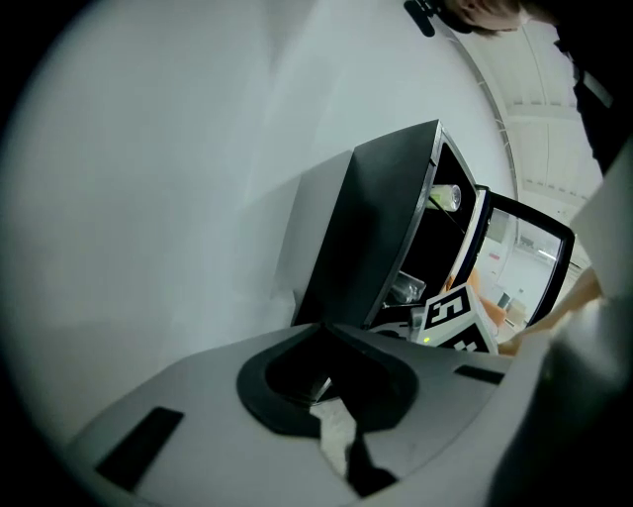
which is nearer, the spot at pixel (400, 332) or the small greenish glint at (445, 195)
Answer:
The spot at pixel (400, 332).
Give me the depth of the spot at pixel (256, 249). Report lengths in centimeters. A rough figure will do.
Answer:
47 centimeters.
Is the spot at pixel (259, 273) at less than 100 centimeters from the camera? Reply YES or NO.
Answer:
YES.
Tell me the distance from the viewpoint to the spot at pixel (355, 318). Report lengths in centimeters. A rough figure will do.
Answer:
37 centimeters.
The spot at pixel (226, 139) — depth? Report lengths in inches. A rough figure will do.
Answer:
12 inches.
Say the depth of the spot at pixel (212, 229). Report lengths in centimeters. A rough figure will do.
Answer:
38 centimeters.
